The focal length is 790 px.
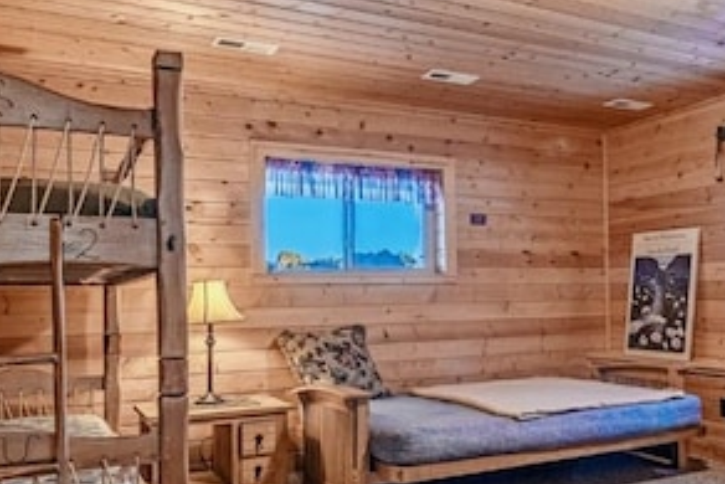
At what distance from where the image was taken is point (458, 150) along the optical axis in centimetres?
581

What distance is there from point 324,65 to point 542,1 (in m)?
1.45

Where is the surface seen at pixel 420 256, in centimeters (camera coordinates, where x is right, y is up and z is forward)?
(44, -12, 572)

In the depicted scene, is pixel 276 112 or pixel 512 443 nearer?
pixel 512 443

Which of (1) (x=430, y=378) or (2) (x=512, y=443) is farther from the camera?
(1) (x=430, y=378)

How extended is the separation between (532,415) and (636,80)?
7.45 ft

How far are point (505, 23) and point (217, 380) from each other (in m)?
2.68

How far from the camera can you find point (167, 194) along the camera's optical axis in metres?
2.40

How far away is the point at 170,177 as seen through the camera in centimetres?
240

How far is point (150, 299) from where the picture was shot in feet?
15.9

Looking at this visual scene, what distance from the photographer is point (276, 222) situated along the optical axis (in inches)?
210

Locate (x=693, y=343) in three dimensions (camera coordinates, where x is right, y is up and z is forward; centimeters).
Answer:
(236, -72, 535)

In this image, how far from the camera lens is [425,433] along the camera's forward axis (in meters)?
3.83

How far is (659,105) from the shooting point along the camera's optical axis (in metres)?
5.55

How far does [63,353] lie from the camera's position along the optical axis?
2021 millimetres

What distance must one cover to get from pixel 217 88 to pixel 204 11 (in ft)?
3.93

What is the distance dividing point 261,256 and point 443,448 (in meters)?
1.91

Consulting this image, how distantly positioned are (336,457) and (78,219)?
2.31 metres

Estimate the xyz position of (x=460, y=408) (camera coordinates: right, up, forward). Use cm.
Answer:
(57, -96, 443)

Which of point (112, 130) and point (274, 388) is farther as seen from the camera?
point (274, 388)

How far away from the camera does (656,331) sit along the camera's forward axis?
18.2 feet

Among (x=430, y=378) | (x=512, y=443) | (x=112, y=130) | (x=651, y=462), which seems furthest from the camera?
(x=430, y=378)

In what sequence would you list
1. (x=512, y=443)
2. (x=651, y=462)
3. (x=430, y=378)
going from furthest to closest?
(x=430, y=378), (x=651, y=462), (x=512, y=443)
